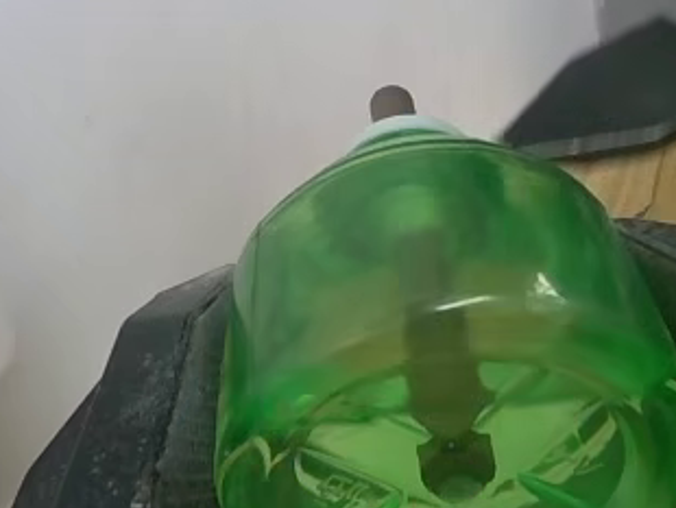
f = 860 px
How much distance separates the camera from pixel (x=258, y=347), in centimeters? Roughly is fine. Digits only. 8
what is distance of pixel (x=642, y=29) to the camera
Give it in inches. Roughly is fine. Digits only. 6
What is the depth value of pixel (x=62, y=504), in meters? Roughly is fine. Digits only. 0.06
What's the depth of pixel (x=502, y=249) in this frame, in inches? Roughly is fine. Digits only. 3
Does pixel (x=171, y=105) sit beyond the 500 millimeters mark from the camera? No
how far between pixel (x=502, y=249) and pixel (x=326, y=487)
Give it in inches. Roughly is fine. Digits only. 1
